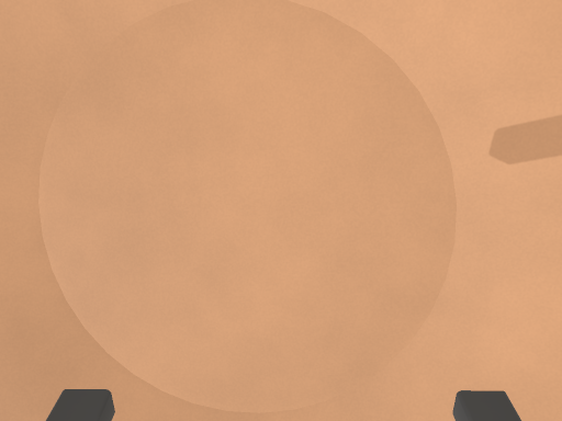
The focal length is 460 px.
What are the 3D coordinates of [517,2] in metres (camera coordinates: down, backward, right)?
(-0.053, -0.116, 0.060)

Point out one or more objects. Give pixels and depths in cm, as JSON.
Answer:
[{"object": "plate", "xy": [281, 207], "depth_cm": 14.5}]

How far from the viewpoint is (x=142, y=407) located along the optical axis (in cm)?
16.2

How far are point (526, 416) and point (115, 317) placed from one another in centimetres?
13.4

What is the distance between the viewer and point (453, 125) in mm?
132

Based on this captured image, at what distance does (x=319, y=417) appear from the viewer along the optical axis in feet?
0.509

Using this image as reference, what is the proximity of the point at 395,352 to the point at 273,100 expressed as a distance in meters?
0.089

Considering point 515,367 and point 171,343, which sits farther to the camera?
point 171,343

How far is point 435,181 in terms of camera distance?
137 millimetres

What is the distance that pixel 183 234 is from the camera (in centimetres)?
15.1

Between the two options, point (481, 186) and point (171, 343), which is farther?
point (171, 343)

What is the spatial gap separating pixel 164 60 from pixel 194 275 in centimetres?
6.9

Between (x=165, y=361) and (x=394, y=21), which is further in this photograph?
(x=165, y=361)

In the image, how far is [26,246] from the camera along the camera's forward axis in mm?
157

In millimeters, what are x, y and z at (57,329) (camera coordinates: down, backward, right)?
(42, -161, -78)

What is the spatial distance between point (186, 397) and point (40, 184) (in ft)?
0.292

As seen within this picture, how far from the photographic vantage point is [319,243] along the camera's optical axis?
145mm

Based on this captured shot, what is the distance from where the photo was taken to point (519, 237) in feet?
0.431
